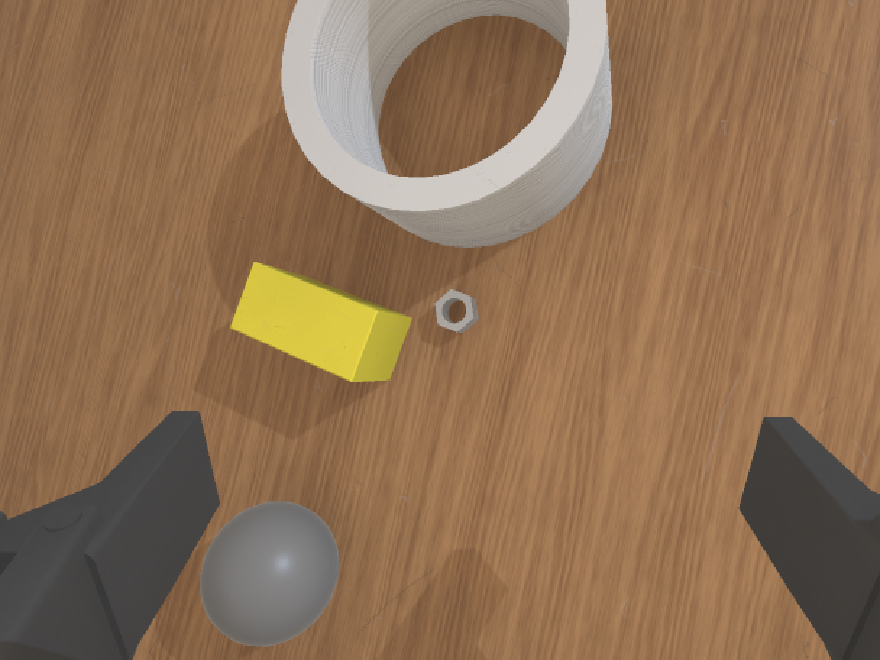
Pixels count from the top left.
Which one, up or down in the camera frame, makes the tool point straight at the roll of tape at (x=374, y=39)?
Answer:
up
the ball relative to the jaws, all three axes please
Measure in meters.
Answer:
left 0.060 m; down 0.063 m; forward 0.027 m
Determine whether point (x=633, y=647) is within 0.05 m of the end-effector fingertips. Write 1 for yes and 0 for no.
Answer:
0
